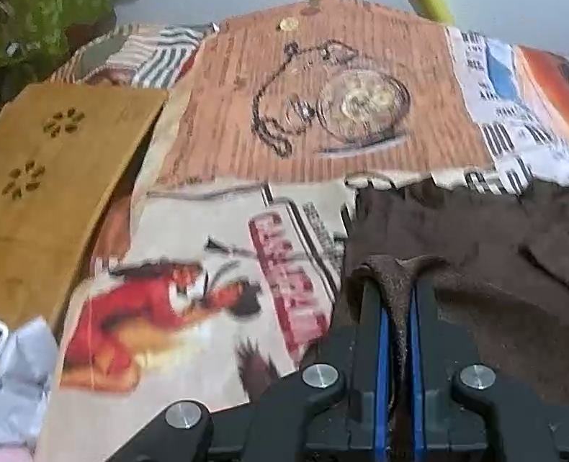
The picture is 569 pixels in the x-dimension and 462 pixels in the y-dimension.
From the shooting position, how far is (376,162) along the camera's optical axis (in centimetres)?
52.7

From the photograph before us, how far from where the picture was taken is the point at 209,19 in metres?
1.473

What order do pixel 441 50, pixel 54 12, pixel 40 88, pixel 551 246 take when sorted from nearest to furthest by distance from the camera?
pixel 551 246, pixel 441 50, pixel 40 88, pixel 54 12

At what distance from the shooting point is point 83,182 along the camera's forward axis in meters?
0.573

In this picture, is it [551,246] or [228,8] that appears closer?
[551,246]

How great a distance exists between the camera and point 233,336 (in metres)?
0.342

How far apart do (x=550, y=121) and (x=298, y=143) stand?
1.257ft

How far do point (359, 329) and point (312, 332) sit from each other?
0.233 m

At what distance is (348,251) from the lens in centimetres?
39.5

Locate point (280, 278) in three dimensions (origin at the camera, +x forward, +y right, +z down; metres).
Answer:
(0.391, -0.004, 0.041)

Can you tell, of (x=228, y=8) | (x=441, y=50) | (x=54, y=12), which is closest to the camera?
(x=441, y=50)

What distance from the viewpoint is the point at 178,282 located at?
39.1 cm

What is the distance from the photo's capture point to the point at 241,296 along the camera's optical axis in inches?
14.55

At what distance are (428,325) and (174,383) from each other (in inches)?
10.39

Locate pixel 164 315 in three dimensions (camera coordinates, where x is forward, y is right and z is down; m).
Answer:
(0.352, -0.101, 0.070)

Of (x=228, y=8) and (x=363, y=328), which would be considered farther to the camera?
(x=228, y=8)

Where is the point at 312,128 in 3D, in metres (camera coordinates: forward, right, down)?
(0.579, 0.036, -0.136)

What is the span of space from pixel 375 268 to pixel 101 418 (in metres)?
0.272

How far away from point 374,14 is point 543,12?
3.090 feet

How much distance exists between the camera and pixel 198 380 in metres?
0.318

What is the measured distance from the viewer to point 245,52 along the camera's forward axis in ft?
2.155

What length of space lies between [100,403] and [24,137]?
0.524 metres

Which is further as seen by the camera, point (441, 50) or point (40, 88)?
point (40, 88)
